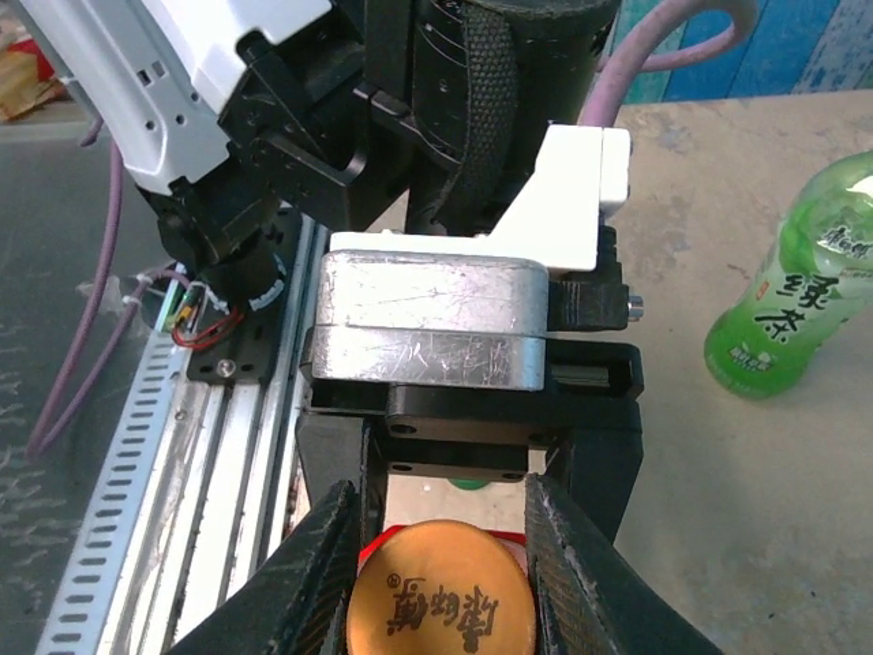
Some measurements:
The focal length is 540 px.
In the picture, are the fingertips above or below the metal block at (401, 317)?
below
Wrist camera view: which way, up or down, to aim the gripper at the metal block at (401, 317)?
up
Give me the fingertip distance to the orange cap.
approx. 1.9 cm
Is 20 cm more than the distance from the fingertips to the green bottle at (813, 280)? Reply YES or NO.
NO
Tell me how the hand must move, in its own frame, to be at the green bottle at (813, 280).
20.8 cm to the right, 4.3 cm down, 20.9 cm forward
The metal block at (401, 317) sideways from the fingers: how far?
0.8 cm to the left
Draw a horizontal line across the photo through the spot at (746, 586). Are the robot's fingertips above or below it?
above
